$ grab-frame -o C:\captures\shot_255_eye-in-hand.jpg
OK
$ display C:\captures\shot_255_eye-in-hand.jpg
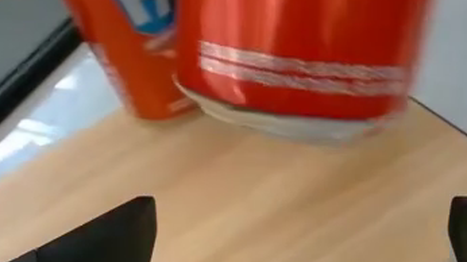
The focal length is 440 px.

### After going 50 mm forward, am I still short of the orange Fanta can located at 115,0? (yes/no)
yes

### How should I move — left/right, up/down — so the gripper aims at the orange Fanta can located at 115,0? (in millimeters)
76 mm left and 46 mm up should do it.

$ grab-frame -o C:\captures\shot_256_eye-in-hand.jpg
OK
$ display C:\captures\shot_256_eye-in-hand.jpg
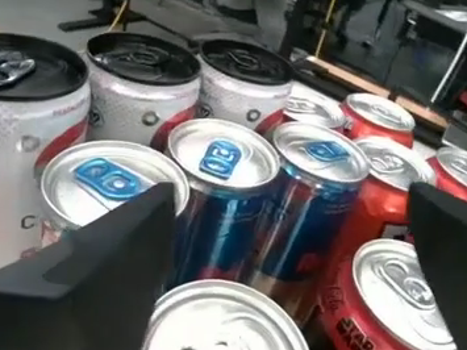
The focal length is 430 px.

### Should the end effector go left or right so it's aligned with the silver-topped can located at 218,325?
I'm going with left.

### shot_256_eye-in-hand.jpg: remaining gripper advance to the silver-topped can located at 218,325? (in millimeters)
Roughly 8 mm ahead of the tips.

